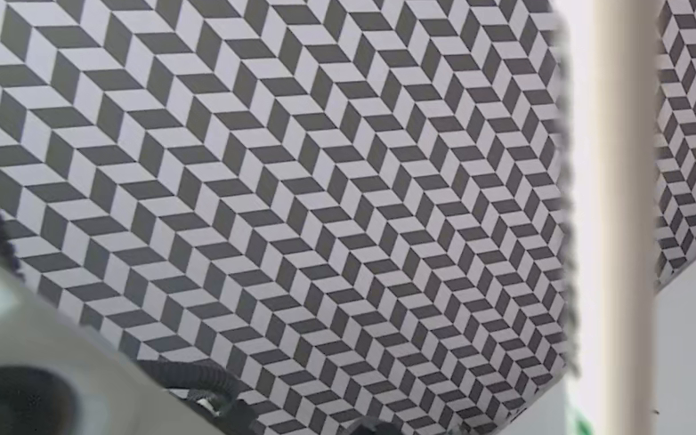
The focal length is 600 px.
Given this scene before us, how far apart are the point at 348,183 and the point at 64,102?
0.746ft

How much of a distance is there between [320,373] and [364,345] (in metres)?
0.054

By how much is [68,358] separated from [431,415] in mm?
695

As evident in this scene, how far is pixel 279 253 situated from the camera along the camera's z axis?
675 mm

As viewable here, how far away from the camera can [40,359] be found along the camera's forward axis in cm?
13.4

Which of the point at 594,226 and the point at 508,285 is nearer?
the point at 594,226

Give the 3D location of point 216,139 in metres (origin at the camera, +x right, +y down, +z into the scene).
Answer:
(-0.106, -0.065, 0.625)

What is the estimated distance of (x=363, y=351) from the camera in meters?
0.733

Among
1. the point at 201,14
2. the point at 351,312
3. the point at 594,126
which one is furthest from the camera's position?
the point at 351,312

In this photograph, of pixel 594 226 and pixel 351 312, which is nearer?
pixel 594 226

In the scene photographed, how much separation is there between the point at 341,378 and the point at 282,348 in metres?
0.075

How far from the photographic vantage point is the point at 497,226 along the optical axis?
26.85 inches

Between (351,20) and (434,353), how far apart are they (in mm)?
375

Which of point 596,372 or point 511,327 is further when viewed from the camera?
point 511,327

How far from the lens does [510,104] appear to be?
0.625 meters

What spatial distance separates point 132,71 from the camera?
0.600 m

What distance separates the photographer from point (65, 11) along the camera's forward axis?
583 mm

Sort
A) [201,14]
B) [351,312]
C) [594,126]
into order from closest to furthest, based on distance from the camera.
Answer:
[594,126]
[201,14]
[351,312]

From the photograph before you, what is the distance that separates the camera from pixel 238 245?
66.8 cm

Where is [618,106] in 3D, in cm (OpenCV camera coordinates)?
(2.1, -0.8, 4.4)

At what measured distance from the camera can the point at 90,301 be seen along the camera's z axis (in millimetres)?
678

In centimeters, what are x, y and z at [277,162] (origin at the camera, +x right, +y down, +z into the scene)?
(-5.8, -4.8, 63.7)

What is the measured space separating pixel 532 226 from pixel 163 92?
38.2cm
